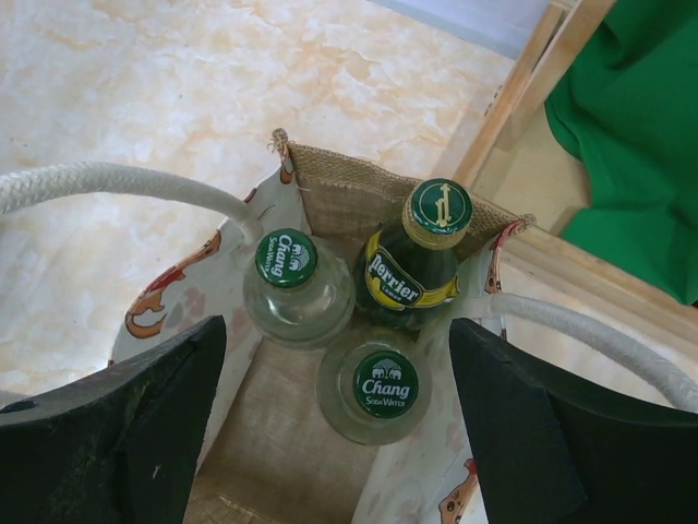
(1) What depth does the camera see the point at (128, 162) at? Round it.
Solution: 38 centimeters.
(2) Any idea how far the point at (202, 79) is from the point at (128, 162)? Round it.
Solution: 11 centimeters.
(3) hey which is further back, the point at (63, 155) or the point at (220, 247)
Solution: The point at (63, 155).
(4) From the camera, how far is the point at (130, 285)? Round it.
Solution: 35 centimeters.
(5) Camera distance of the point at (202, 79)? Round it.
Solution: 41 centimeters.
(6) Looking at this photo, what's the depth of the point at (193, 43)? Round it.
Solution: 42 centimeters.
(7) At what distance from the camera does the point at (383, 295) appear? Round it.
Solution: 24 centimeters.
(8) What is the direct line distance between the point at (193, 43) and the point at (383, 295)? Round it.
Solution: 34 centimeters.
